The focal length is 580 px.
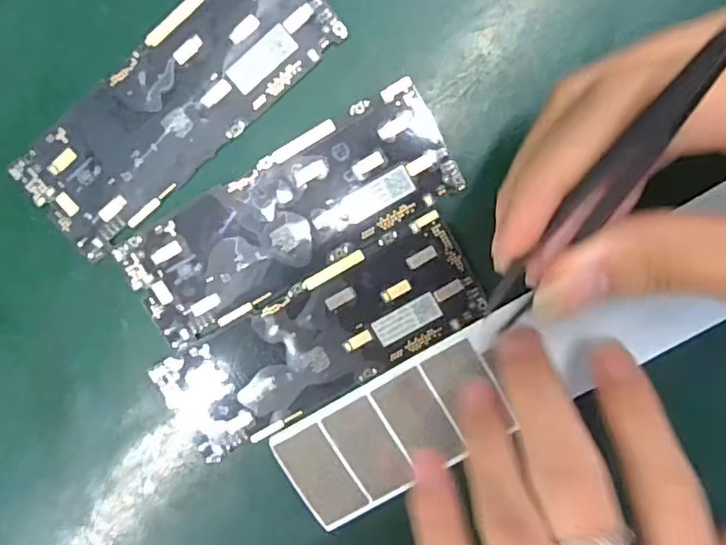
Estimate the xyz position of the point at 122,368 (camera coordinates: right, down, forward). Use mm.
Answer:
(-92, 37, 225)

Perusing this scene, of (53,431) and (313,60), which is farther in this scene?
(53,431)

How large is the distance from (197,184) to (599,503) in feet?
0.55

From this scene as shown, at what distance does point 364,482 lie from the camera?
230 millimetres

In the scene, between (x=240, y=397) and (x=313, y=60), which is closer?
(x=313, y=60)

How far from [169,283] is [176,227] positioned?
21mm

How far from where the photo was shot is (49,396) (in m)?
0.23

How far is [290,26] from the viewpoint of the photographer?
20.2cm

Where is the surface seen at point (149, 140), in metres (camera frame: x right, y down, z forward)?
(-0.077, -0.047, 0.210)

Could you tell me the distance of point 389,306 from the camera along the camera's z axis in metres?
0.22

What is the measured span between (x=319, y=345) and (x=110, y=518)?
112mm

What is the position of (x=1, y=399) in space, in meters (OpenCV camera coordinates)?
(-0.142, 0.050, 0.230)

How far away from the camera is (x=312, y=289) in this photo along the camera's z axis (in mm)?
217

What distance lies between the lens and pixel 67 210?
0.703ft

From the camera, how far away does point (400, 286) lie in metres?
0.22

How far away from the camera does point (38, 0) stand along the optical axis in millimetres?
207

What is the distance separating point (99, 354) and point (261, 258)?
0.245ft

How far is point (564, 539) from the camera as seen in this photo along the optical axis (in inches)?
6.30

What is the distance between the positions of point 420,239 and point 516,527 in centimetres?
9.9

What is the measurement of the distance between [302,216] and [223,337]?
0.06m
